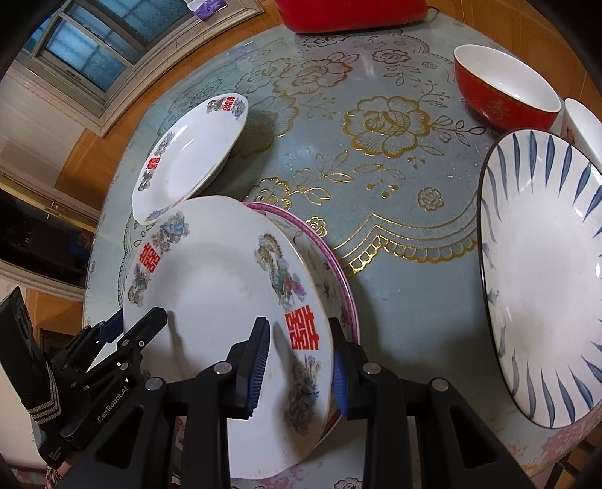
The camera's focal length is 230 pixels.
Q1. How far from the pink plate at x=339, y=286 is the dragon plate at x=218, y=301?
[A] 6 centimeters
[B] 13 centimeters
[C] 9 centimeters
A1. [C] 9 centimeters

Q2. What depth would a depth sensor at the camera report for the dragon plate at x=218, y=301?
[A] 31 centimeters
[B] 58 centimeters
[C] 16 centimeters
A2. [C] 16 centimeters

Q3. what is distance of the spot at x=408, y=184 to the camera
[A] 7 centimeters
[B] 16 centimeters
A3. [B] 16 centimeters

